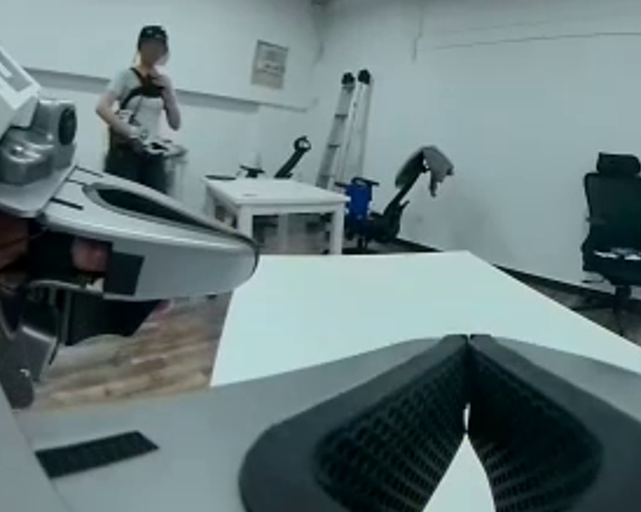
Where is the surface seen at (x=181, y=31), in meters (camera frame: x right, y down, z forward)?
(-1.644, -2.195, 3.425)

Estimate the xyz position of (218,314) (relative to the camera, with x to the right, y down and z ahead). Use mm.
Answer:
(-602, 348, 2267)

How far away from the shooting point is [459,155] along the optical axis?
9.486 feet

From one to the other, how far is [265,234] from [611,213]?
119.88 inches

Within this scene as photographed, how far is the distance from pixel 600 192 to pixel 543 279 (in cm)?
91.1

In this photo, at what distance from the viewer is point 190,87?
145.85 inches

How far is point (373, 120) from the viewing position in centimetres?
368.8

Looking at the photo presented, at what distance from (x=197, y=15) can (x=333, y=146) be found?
6.847ft

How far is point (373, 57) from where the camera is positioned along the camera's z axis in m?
3.566

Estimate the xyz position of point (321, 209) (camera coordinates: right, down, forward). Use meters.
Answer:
(0.001, -0.231, 1.835)

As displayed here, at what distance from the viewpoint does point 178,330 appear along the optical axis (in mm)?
2039

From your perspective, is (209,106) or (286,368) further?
(209,106)

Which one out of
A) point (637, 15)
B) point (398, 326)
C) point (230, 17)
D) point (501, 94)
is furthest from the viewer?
point (230, 17)

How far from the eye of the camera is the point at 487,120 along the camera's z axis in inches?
102.28

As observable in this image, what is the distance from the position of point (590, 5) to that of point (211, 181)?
2983 mm

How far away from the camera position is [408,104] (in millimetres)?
3268

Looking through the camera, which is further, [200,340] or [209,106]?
[209,106]

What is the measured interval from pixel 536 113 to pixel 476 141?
61.7 cm

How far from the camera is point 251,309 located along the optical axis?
63.7 cm

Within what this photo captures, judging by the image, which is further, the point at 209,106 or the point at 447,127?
the point at 209,106

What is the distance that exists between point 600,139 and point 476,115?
1128 mm

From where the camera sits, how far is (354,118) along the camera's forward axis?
12.404 feet

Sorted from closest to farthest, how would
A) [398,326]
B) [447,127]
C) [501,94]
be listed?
[398,326] < [501,94] < [447,127]
